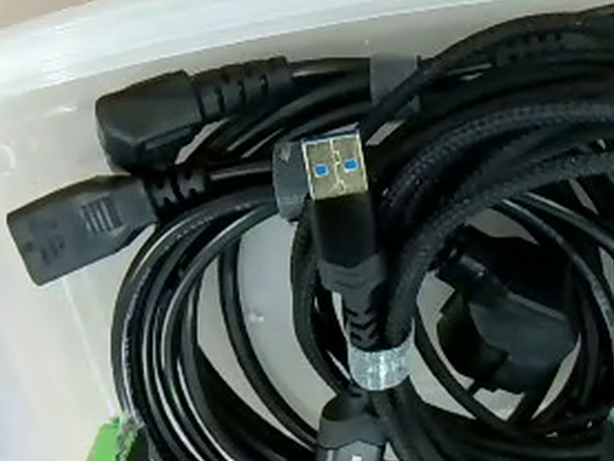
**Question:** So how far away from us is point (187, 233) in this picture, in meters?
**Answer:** 0.21 m

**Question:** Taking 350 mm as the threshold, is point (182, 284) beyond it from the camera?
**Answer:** No

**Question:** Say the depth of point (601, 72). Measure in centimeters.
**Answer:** 18 cm

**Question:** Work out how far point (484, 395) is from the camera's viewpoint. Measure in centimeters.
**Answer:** 24 cm

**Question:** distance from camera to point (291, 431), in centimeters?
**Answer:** 26 cm

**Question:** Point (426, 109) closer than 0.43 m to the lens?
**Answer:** Yes

